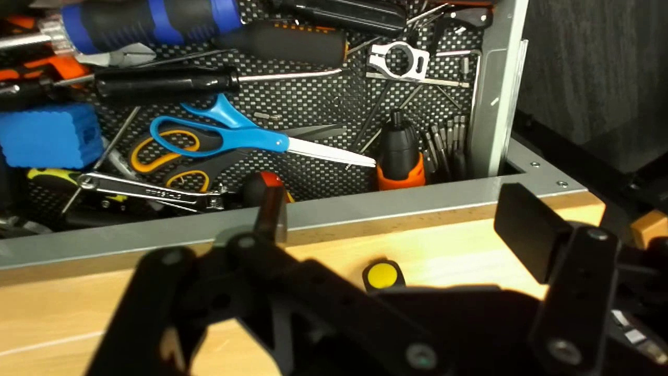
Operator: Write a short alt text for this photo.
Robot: A robot gripper hovers over a wooden surface beside an open drawer full of hand tools.
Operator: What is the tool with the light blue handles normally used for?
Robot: It is a pair of scissors, normally used for cutting things like paper or tape.
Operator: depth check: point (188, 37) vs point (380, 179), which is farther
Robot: point (380, 179)
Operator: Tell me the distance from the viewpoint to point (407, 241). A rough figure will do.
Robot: 13 in
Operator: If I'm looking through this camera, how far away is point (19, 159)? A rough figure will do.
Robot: 13 in
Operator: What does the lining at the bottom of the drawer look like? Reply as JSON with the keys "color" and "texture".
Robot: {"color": "black", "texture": "mesh-like with small holes"}
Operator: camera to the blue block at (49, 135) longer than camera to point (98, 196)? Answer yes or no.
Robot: no
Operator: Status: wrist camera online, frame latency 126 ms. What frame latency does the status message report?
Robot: The reported frame latency is 126 ms.
